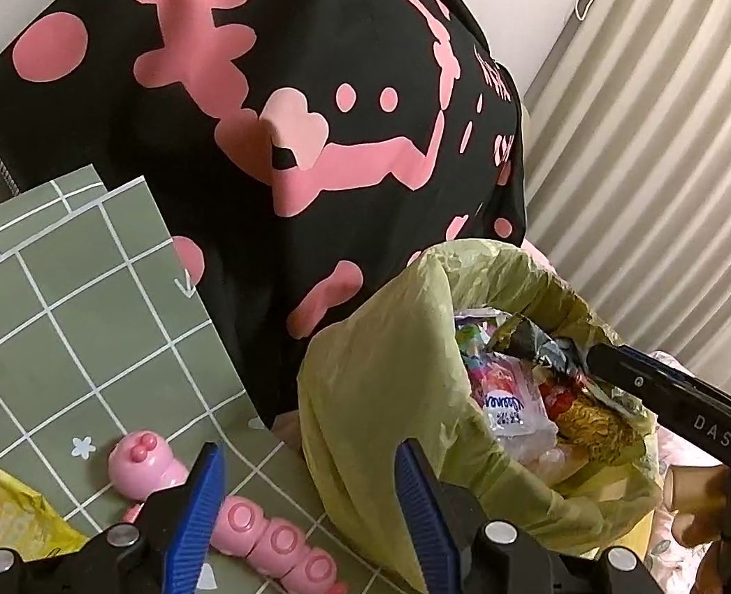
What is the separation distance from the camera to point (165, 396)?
21.1 cm

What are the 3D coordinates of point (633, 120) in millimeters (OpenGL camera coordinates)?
(1203, 812, -1522)

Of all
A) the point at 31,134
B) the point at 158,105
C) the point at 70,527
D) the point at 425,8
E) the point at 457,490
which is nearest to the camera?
the point at 457,490

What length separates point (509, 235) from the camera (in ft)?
3.26

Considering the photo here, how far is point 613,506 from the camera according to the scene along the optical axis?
187mm

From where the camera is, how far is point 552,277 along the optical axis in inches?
12.83

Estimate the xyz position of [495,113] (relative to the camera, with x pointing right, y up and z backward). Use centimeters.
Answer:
(21.2, 29.3, -61.9)

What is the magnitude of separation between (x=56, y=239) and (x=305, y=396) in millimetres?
165

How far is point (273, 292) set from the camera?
0.973 feet

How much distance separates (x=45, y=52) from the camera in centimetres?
15.1

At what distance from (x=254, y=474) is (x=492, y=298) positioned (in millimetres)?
217

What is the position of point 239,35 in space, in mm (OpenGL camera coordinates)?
(-67, 157, -212)

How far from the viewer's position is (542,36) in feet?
4.16

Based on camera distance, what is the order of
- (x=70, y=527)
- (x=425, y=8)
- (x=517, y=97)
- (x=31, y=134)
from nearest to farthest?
1. (x=70, y=527)
2. (x=31, y=134)
3. (x=425, y=8)
4. (x=517, y=97)

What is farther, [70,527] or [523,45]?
[523,45]

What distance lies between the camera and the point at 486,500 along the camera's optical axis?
17.2cm

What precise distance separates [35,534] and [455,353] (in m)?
0.22

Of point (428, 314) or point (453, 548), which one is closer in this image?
point (453, 548)

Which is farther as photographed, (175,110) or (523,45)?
(523,45)

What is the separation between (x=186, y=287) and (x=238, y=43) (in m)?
0.15

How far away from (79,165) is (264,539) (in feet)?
0.80

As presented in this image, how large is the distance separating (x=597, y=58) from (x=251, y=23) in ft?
6.33

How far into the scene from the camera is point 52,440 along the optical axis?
17.2cm
